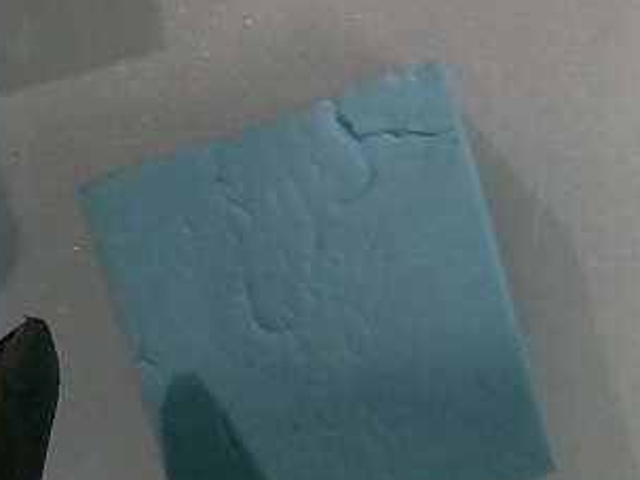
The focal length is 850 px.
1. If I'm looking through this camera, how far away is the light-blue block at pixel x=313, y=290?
about 124 millimeters
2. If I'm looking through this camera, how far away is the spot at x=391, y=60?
about 184 millimeters
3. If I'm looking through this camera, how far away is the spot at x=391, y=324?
about 123 millimeters
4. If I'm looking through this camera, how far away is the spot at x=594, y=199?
about 182 millimeters
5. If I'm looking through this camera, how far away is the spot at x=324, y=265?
about 124 millimeters
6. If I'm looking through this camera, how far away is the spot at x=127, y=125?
about 192 millimeters
